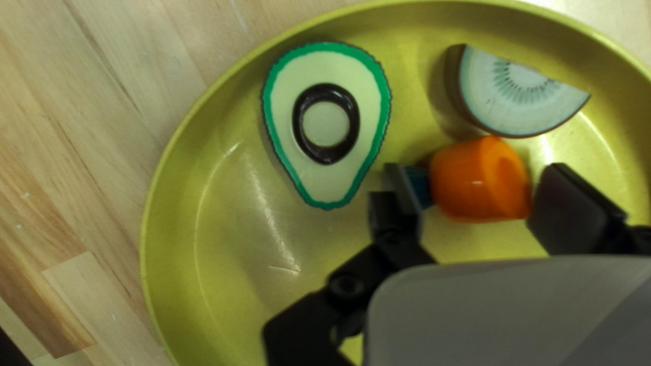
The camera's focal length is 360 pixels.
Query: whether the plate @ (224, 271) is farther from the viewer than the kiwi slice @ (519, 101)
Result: yes
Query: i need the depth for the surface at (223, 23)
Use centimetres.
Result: 15.3 centimetres
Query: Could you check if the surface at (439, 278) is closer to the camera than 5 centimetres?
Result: no
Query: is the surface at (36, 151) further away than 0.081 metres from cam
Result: yes
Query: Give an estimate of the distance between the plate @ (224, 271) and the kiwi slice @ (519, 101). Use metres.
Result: 0.157 metres
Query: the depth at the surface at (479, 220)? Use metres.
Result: 0.148 metres
